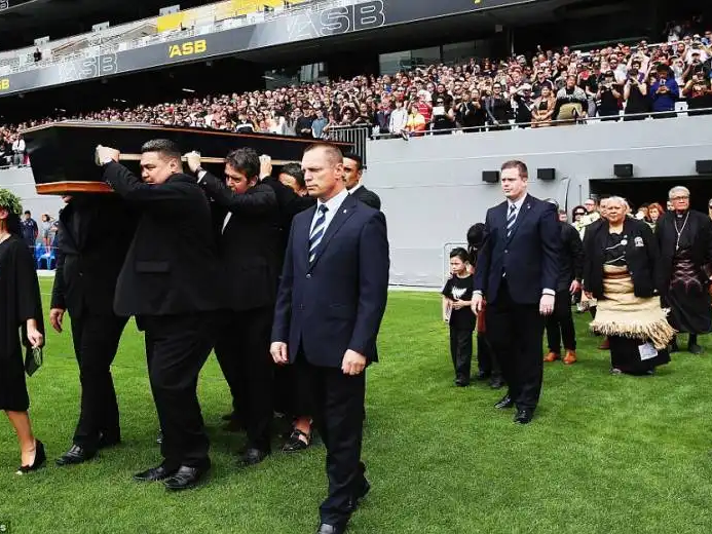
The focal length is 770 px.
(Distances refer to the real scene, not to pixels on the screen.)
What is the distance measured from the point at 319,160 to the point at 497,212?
106 inches

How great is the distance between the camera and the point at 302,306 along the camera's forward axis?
156 inches

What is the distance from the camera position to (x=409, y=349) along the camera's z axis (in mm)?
9127

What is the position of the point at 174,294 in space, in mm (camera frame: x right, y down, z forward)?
(-1045, 157, 4402)

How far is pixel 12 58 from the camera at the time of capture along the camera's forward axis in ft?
133

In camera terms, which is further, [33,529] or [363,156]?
[363,156]

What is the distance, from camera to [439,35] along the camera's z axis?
27.3 m

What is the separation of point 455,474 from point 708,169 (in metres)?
12.3

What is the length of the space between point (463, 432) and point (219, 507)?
2.08m

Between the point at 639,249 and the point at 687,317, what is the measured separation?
1.77 m

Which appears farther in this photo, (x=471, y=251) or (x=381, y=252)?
(x=471, y=251)

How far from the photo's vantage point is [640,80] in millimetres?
15985

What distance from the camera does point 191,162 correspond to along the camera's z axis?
476cm

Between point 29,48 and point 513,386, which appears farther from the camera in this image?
point 29,48

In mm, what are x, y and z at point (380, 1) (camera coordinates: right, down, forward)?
(791, -8548, 24807)

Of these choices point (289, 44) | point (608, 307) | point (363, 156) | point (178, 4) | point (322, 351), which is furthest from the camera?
point (178, 4)

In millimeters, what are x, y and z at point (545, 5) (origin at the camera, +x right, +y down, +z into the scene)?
(5679, -7859, 23280)

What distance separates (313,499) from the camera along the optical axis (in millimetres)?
4312

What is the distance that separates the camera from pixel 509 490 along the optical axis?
174 inches

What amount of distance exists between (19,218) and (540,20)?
22647mm

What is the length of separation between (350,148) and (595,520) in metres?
3.70

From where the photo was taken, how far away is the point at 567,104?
16.4m

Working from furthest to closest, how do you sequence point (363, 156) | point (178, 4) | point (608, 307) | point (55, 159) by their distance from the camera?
point (178, 4) > point (363, 156) > point (608, 307) > point (55, 159)
